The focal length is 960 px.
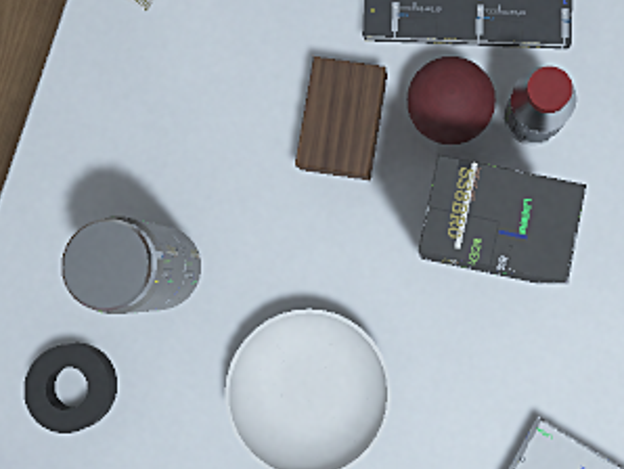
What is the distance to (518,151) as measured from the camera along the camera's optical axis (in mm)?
734

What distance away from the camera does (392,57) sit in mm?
750

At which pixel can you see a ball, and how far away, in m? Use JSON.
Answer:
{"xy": [451, 101], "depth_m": 0.677}

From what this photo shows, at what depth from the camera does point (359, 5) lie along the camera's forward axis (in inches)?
29.75

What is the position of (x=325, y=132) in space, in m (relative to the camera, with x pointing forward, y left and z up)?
(0.718, -0.010, 0.076)

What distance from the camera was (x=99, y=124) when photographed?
0.78 metres

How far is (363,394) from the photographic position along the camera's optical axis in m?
0.73

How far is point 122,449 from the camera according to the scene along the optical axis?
76.0 centimetres

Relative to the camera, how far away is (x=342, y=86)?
719 mm

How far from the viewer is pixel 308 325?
2.406 feet

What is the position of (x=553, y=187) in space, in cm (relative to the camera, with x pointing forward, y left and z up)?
(56.1, -14.4, 2.8)
